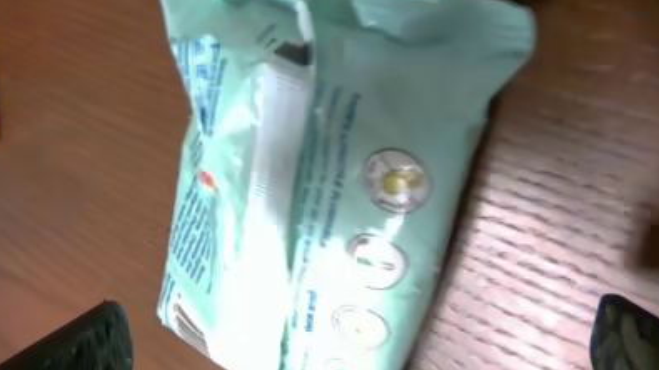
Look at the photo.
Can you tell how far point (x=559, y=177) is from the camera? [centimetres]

I'd say 10.3 centimetres.

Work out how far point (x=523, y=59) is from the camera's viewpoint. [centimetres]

The depth is 9.0 centimetres.

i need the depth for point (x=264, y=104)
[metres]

Approximately 0.104 metres.

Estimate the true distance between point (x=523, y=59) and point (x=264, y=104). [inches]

Straight line: 1.9 inches.

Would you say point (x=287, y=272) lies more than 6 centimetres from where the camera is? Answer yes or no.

yes

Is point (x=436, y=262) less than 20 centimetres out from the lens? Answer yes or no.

yes

